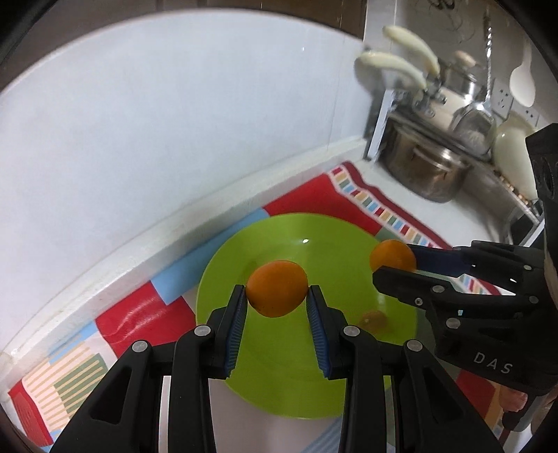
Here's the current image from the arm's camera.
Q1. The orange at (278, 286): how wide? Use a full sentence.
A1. The width across the orange at (278, 286) works out to 3.4 cm.

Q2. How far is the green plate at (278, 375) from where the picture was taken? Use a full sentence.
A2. The distance between the lens and the green plate at (278, 375) is 15.2 cm.

